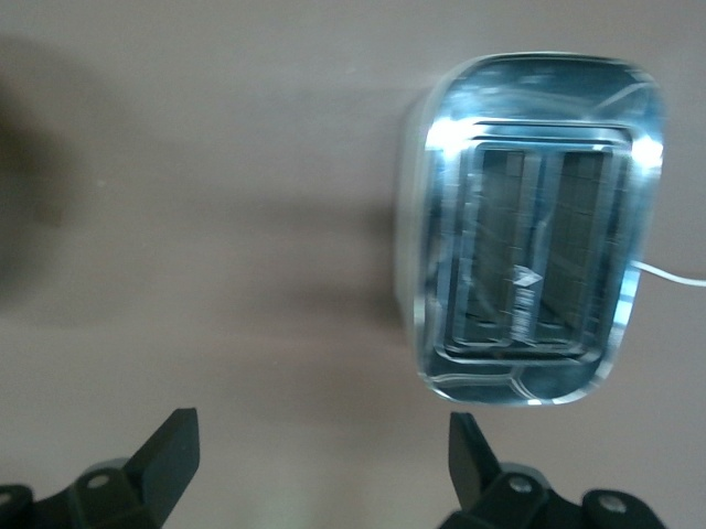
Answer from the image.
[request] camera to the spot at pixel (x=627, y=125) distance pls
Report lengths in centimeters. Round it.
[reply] 27 cm
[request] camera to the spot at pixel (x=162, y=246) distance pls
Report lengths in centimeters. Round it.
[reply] 48 cm
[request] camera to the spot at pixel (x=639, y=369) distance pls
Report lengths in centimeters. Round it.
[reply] 52 cm
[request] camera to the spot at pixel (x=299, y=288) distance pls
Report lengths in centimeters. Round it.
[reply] 49 cm
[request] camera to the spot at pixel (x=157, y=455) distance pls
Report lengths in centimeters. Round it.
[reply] 12 cm
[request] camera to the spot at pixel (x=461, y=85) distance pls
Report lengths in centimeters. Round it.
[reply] 27 cm
